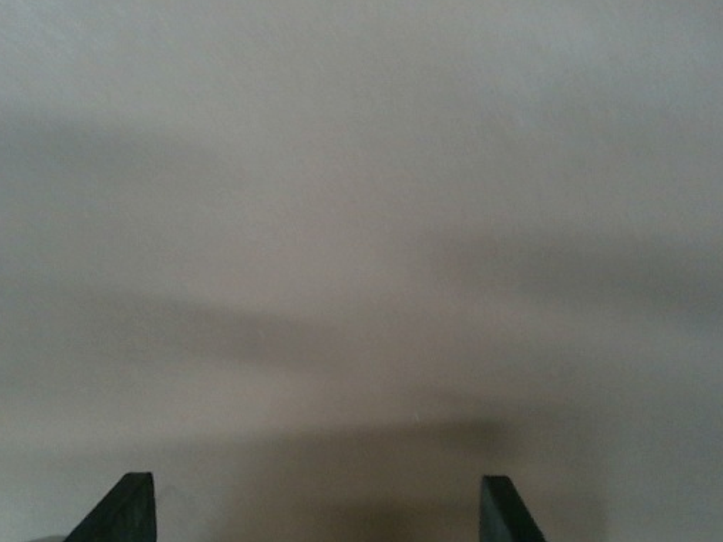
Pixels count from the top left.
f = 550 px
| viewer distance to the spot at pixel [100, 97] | 25.9 centimetres |
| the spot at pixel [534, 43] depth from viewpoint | 25.9 centimetres |
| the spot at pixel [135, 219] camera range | 27.4 centimetres |
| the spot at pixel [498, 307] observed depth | 29.1 centimetres |
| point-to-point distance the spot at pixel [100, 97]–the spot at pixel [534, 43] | 20.3 centimetres |
